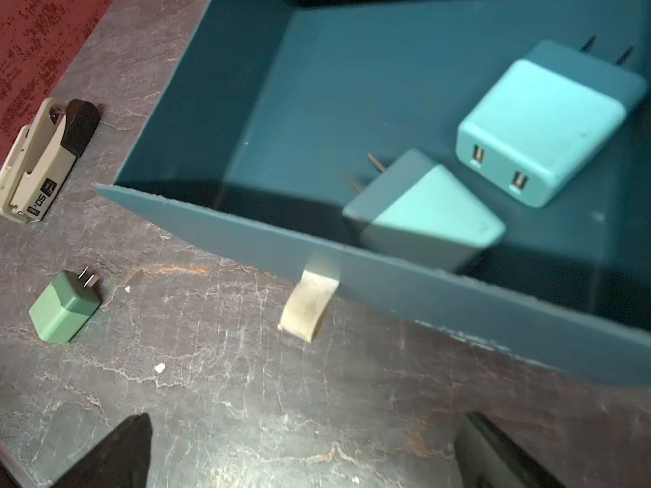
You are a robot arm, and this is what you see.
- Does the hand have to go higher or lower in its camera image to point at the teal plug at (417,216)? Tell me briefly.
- Up, in its own frame.
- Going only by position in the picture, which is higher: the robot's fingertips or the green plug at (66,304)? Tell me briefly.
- In the picture, the green plug at (66,304) appears higher than the robot's fingertips.
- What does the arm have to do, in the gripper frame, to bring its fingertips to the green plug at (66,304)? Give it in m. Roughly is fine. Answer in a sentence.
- Move the gripper 0.20m left, 0.08m down and 0.16m forward.
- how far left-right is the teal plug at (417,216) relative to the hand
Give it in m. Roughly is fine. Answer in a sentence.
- It comes to 0.04m right.
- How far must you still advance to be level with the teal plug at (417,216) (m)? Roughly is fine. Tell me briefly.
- Approximately 0.05m.
